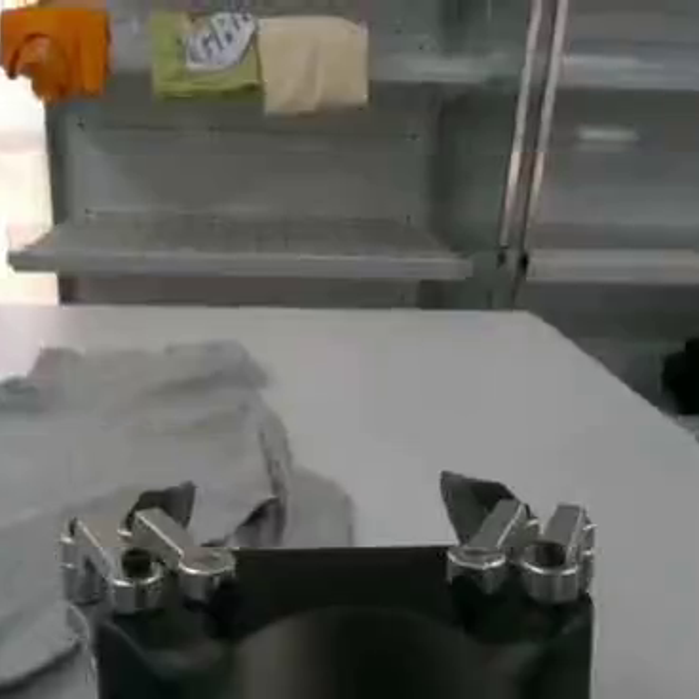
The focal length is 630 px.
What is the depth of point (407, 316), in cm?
70.4
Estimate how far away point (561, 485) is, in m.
0.389
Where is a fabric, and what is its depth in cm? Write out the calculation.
Pixel: (192, 73)
Edges: (152, 55), (257, 55)
Apparent span = 257 - 152 = 105 px
True span ≈ 18.1 cm
Depth = focal length × true span / apparent span = 630 × 18.1 / 105 = 108.6 cm
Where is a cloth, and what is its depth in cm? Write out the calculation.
Pixel: (310, 46)
Edges: (261, 65), (367, 65)
Apparent span = 367 - 261 = 106 px
True span ≈ 18.7 cm
Depth = focal length × true span / apparent span = 630 × 18.7 / 106 = 111.1 cm
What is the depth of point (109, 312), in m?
0.683
